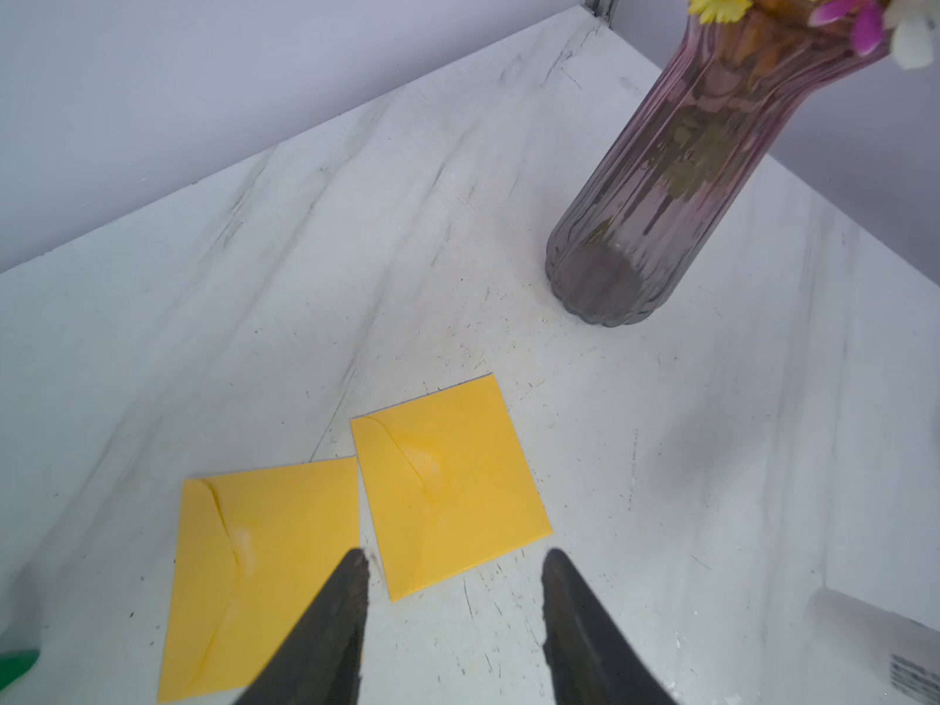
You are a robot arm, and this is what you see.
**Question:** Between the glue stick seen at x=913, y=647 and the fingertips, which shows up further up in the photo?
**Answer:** The fingertips.

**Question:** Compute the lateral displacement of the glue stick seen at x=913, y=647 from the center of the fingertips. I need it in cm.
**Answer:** Right: 16.5 cm.

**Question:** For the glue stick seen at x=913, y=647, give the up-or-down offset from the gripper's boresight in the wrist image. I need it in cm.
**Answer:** Down: 6.8 cm.

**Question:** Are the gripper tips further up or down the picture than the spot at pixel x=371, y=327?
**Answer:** Down.

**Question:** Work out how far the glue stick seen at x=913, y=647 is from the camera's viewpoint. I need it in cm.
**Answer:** Approximately 14.3 cm.

